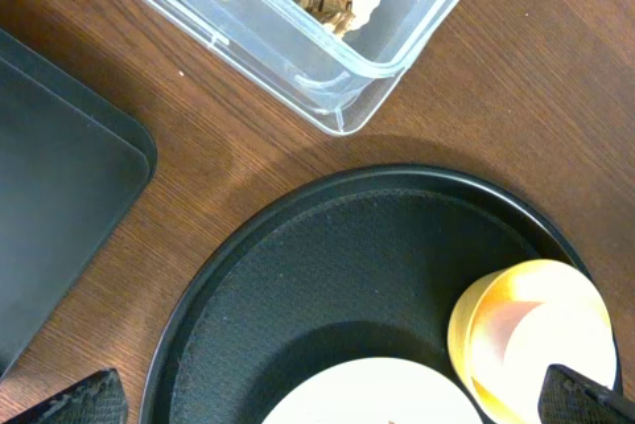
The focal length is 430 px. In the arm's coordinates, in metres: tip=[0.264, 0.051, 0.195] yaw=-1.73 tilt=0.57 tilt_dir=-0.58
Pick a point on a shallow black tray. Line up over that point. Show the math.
Shallow black tray: pixel (34, 159)
Where the gripper would land: (257, 304)
Gap right in the image: about -0.137 m
Gap up in the image: about 0.090 m
Image right, in the arm's axes = (cos(yaw), sin(yaw)) = (cos(-1.73), sin(-1.73)) = (-0.159, -0.987)
Image up, in the arm's axes = (-sin(yaw), cos(yaw)) = (0.987, -0.159)
Move = gap right * image right + gap up * image up = -0.137 * (-0.159, -0.987) + 0.090 * (0.987, -0.159) = (0.111, 0.121) m
New position = tip + move = (0.264, 0.051) + (0.111, 0.121) = (0.375, 0.172) m
Length of the move = sqrt(0.111^2 + 0.121^2) = 0.164 m
Lined up already (within 0.02 m)? 0.164 >= 0.02, so no
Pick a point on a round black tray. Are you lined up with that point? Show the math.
Round black tray: pixel (330, 284)
Where the gripper would land: (257, 304)
Gap right in the image: about 0.052 m
Gap up in the image: about 0.013 m
Image right, in the arm's axes = (cos(yaw), sin(yaw)) = (cos(-1.73), sin(-1.73)) = (-0.159, -0.987)
Image up, in the arm's axes = (-sin(yaw), cos(yaw)) = (0.987, -0.159)
Move = gap right * image right + gap up * image up = 0.052 * (-0.159, -0.987) + 0.013 * (0.987, -0.159) = (0.005, -0.053) m
New position = tip + move = (0.264, 0.051) + (0.005, -0.053) = (0.269, -0.002) m
Length of the move = sqrt(0.005^2 + (-0.053)^2) = 0.053 m
Lined up (within 0.02 m)? 0.053 >= 0.02, so no
